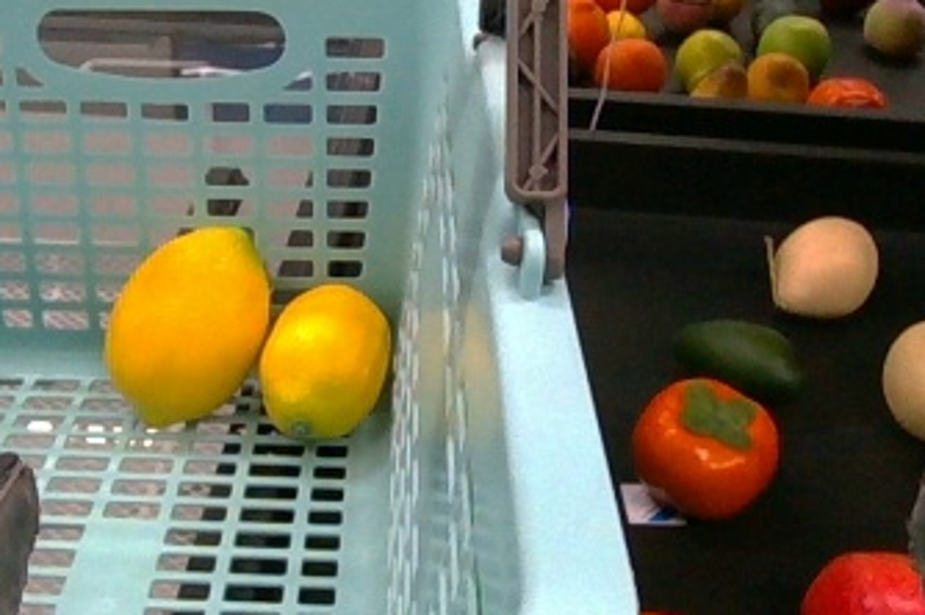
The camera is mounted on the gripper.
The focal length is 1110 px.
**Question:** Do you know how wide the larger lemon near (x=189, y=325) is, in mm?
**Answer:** 67

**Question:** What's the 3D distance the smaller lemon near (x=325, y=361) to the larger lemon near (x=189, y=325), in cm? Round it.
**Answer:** 6

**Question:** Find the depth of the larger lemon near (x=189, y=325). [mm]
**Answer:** 461

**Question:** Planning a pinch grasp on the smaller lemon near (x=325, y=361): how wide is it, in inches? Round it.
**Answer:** 2

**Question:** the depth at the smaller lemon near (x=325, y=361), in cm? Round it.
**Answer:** 46

